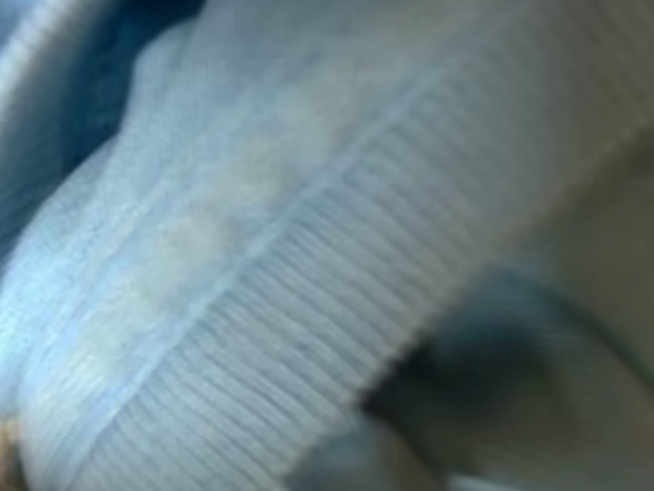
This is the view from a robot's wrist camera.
- What's the distance to the point at x=313, y=415 from the camera position? Answer in a sentence.
- That's 0.06m.
- What distance separates the point at x=270, y=270 from the camera? Answer in a sentence.
- That's 0.06m.
- What's the depth of the point at x=576, y=340 in this frame? Tell me briefly.
- Depth: 0.07m.
- Is the point at x=63, y=484 more than 0.1m from where the picture was taken? Write 1 for yes and 0 for no.
- 0
- Estimate how far the point at x=576, y=340 lies from the point at x=313, y=415 in the physical scene. Tell me briefly.
- roughly 0.03m
- Can you estimate how far the point at x=580, y=456 is from the point at x=275, y=450? Tell me briefly.
- Straight line: 0.03m.
